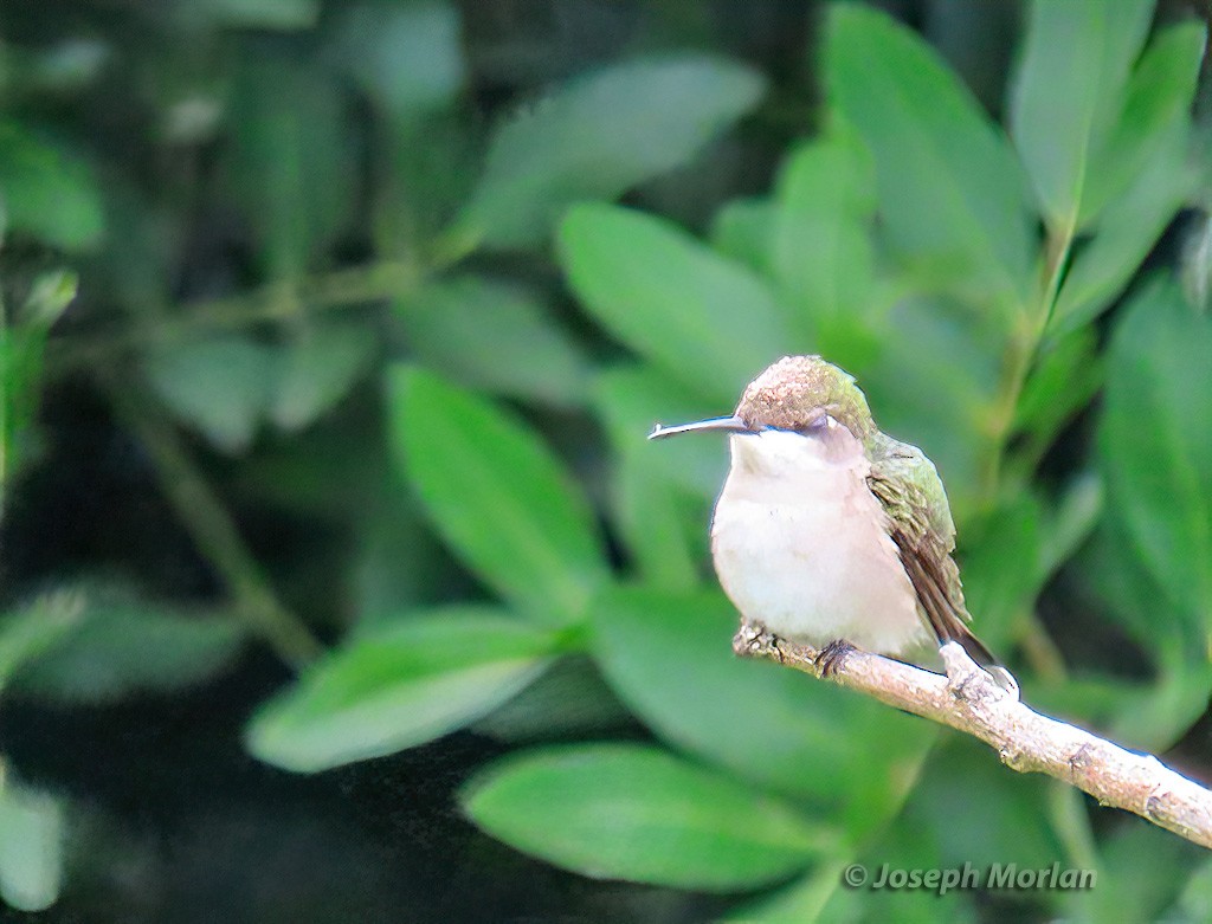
Input: How much is the width of the green leaf near [639, 818]?
Output: Approx. 2.5 centimetres
Input: how long is the green leaf near [639, 818] actually, not in the image
Output: Approx. 7.0 centimetres
